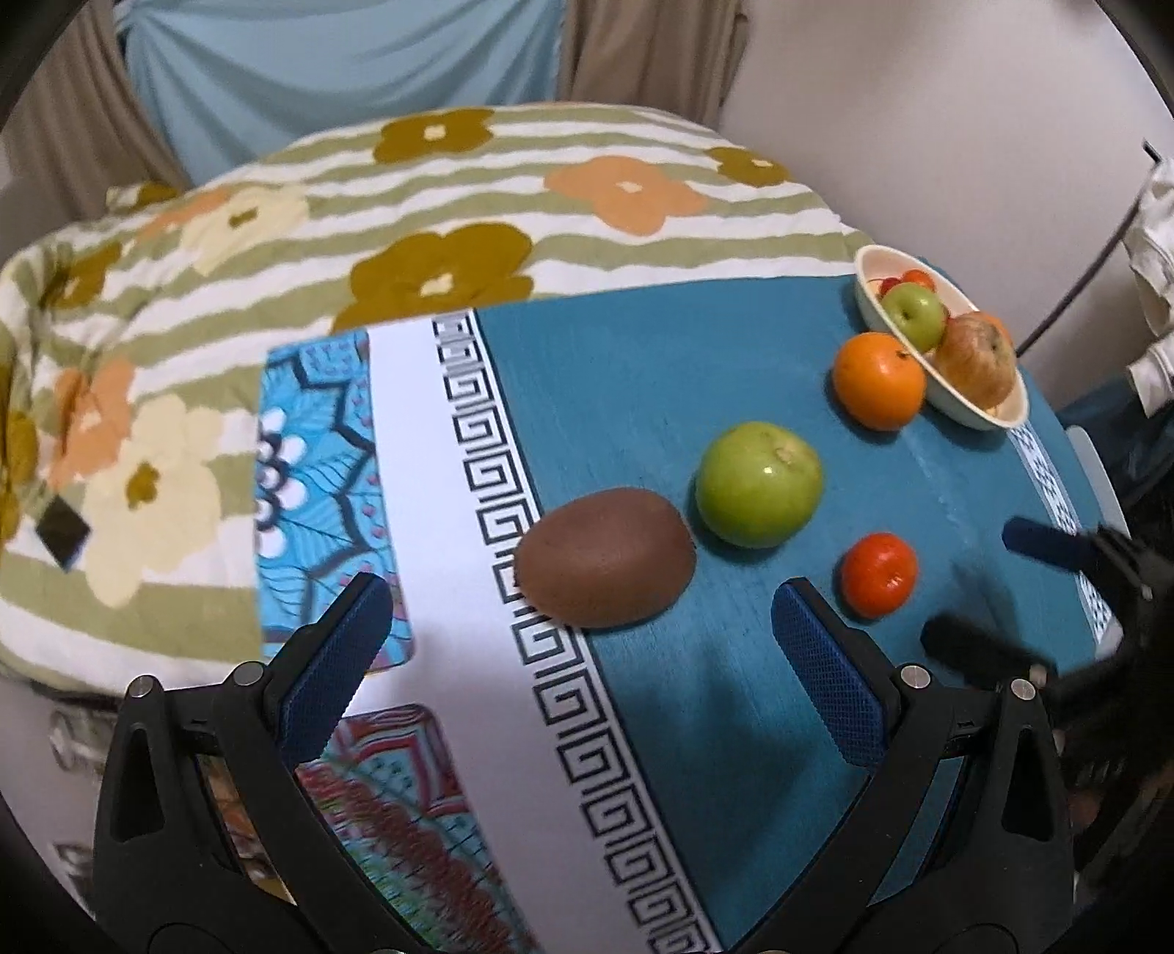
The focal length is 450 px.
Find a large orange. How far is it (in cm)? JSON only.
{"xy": [878, 380], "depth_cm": 20.4}
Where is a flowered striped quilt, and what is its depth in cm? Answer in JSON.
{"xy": [456, 213], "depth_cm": 60.0}
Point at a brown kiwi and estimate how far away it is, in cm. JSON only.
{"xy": [604, 557], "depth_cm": 14.5}
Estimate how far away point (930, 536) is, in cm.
20.0
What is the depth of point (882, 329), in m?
0.254
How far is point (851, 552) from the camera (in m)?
0.173
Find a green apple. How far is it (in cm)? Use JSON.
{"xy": [757, 483], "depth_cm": 15.4}
